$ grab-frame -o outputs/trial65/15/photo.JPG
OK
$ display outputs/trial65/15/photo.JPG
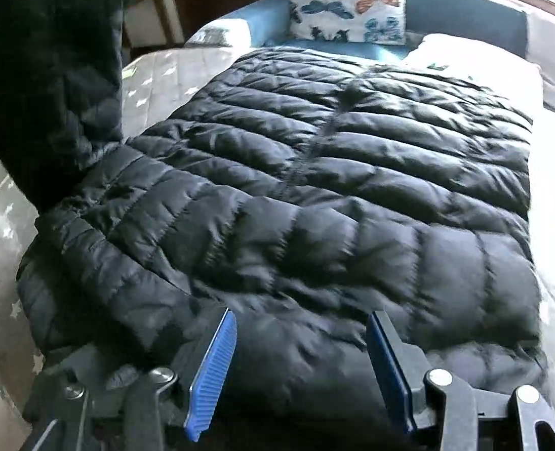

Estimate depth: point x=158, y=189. 228 mm
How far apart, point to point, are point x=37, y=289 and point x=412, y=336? 279 mm
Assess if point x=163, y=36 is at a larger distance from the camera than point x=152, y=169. yes
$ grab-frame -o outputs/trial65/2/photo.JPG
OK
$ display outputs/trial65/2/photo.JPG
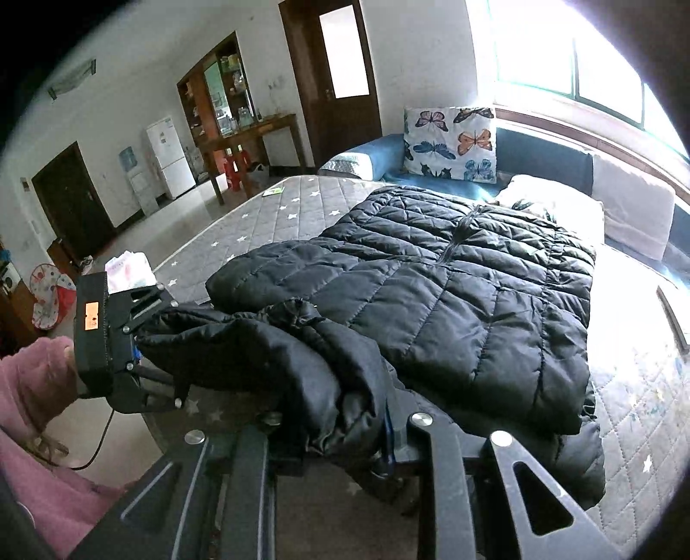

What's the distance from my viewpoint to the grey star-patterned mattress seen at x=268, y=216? 567 mm
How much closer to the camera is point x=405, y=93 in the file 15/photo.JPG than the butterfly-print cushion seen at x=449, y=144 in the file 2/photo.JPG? 945 mm
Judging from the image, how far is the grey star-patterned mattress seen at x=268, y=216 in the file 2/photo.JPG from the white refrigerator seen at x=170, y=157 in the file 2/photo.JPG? 4006 mm
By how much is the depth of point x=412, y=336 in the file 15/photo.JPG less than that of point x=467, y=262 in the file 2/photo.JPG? 160 mm
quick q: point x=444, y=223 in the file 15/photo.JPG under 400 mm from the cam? yes
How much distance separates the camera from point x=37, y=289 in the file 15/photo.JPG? 200 mm
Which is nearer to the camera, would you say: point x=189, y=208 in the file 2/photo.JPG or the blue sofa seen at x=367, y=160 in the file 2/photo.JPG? the blue sofa seen at x=367, y=160 in the file 2/photo.JPG
